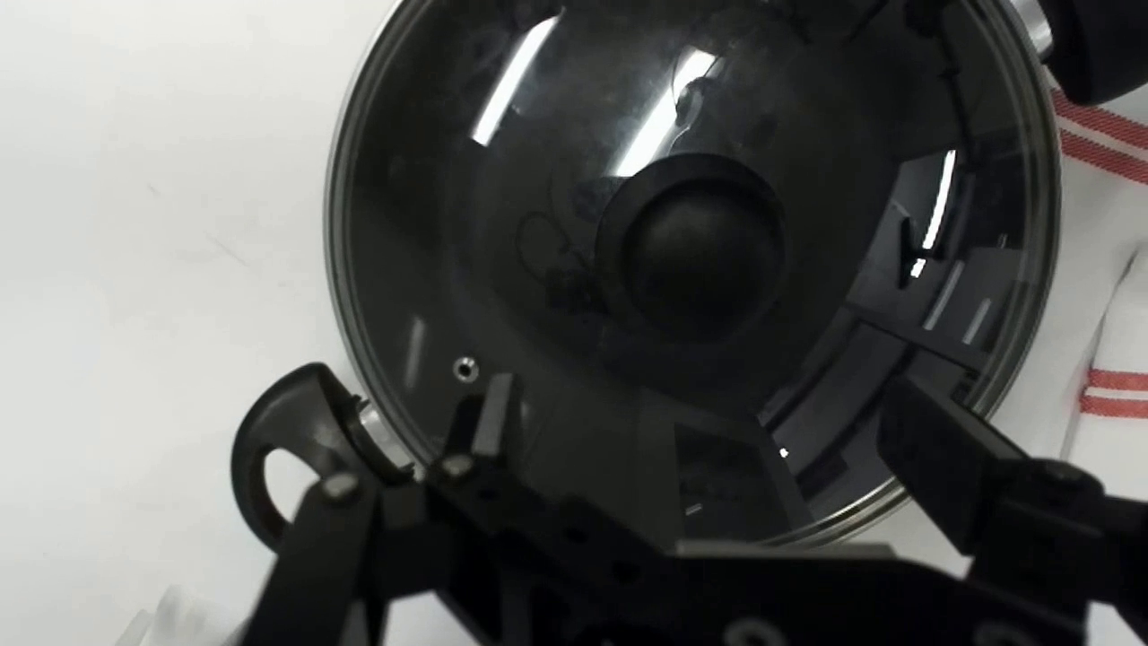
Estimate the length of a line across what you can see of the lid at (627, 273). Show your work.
True size ≈ 25.4 cm
Opposite edges: (332, 273), (1049, 273)
Size in the image = 1049 − 332 = 717 px
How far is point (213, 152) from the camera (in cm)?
34.4
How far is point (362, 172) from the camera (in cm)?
26.1
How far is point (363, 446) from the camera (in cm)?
26.2
